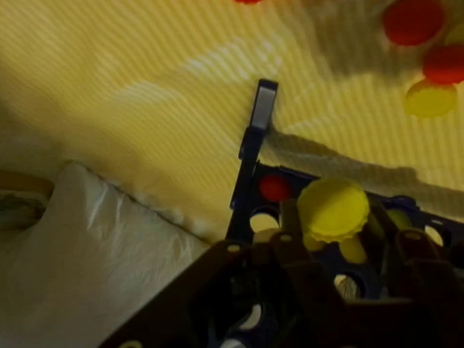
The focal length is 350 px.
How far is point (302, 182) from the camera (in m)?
0.281
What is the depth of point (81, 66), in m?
0.277
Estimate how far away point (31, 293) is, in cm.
43.6
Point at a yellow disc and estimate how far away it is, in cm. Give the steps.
Position in the image: (333, 207)
Edges: (298, 211), (369, 209)
Apparent size = √((369 - 298)² + (211 - 209)²) = 71 px
Physical size ≈ 3.0 cm
Distance from the camera = focal length · physical size / apparent size = 350 · 3.0 / 71 = 14.8 cm
